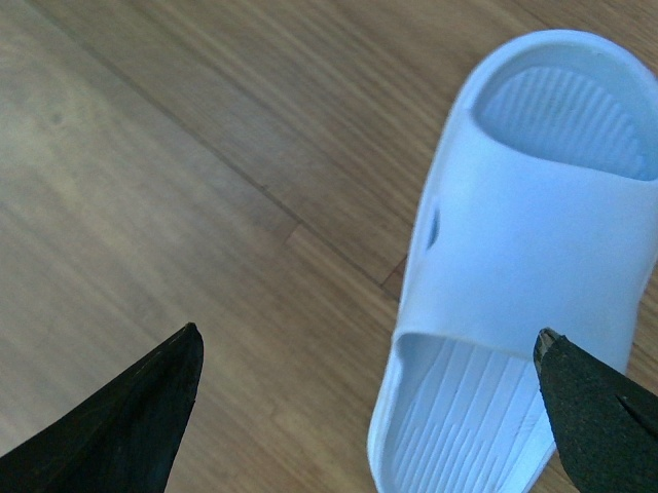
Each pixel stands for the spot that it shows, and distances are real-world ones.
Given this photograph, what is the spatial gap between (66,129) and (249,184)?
12.2 centimetres

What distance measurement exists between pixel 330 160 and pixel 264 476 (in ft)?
0.646

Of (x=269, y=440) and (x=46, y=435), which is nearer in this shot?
(x=46, y=435)

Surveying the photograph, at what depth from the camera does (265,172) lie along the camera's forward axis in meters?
0.219

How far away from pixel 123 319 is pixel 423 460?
19.6 cm

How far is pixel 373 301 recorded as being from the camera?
218 millimetres

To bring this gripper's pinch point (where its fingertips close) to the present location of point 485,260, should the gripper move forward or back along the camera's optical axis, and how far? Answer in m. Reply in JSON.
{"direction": "forward", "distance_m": 0.053}

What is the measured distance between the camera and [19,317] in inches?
10.95

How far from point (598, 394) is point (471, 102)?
0.127m

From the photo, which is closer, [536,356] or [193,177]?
[536,356]

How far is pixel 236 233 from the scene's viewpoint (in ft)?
0.753

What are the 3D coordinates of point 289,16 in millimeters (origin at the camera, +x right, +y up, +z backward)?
(-19, 117, -202)

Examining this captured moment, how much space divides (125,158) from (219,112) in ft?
0.216

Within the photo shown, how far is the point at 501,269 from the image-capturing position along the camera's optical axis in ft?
0.499

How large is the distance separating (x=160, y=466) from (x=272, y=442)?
7.13 inches

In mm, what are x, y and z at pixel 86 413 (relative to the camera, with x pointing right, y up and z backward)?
(-41, -27, -68)

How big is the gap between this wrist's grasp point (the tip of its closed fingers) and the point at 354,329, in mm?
124

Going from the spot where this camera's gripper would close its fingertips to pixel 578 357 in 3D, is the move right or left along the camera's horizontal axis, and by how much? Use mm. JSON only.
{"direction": "right", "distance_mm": 43}

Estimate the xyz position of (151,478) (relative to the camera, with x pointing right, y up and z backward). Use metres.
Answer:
(-0.035, -0.044, -0.079)

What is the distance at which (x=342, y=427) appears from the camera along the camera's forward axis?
23.7cm

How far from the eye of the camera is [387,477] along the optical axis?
0.696ft

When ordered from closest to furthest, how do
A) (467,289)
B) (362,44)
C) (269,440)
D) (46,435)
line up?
(46,435), (467,289), (362,44), (269,440)

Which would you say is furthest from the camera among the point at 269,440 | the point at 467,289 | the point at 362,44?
the point at 269,440

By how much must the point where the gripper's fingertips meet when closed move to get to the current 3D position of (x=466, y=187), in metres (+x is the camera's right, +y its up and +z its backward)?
(0.046, 0.047, -0.060)

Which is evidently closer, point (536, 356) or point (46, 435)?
point (46, 435)

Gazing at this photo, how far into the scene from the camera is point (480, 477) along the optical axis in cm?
20.9

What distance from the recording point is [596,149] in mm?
172
